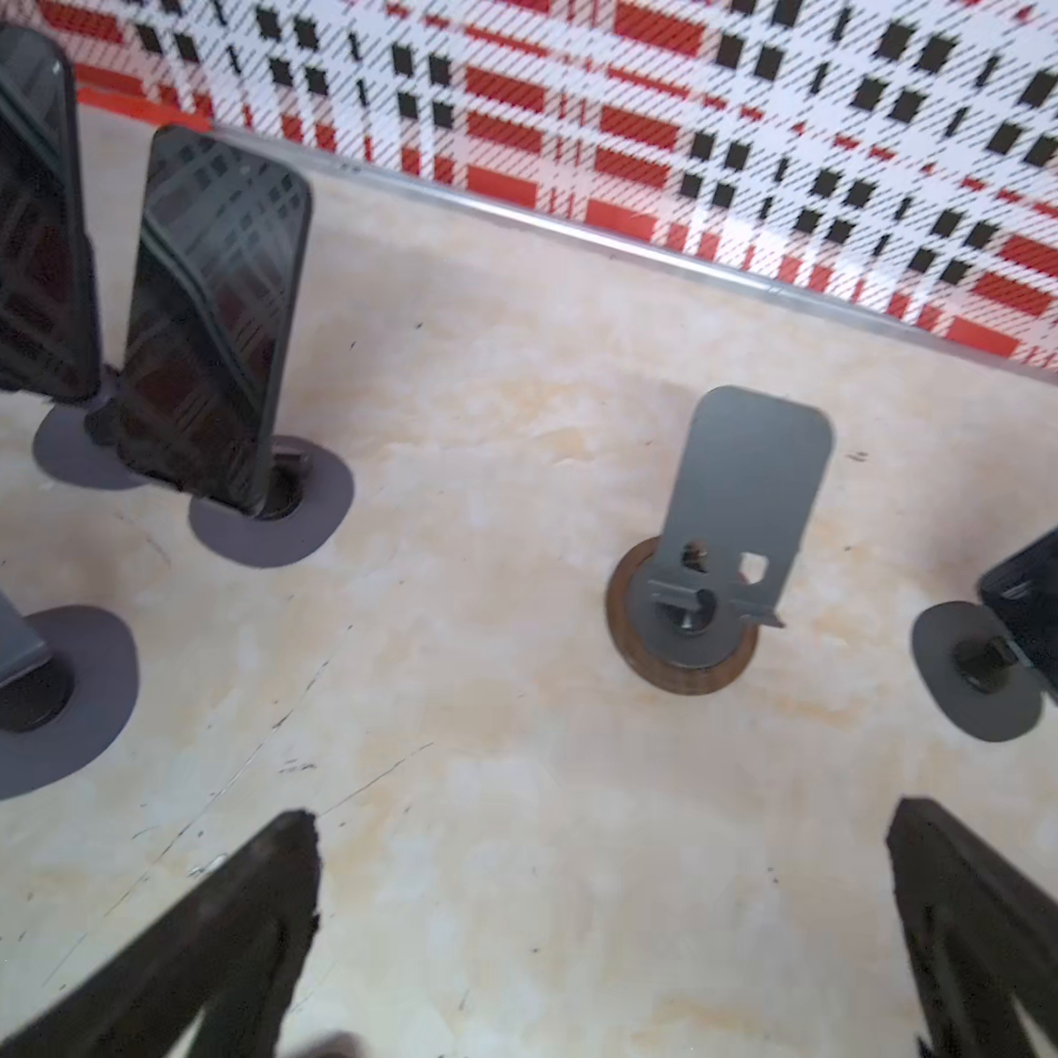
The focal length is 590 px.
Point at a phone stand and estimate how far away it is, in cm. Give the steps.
Position in the image: (697, 582)
Edges: (671, 691), (754, 392)
Apparent span = √((754 - 671)² + (691 - 392)²) = 310 px
True span ≈ 15.9 cm
Depth = focal length · true span / apparent span = 590 · 15.9 / 310 = 30.3 cm
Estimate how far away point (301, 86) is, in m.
0.517
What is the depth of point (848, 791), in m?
0.322
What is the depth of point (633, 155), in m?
0.517
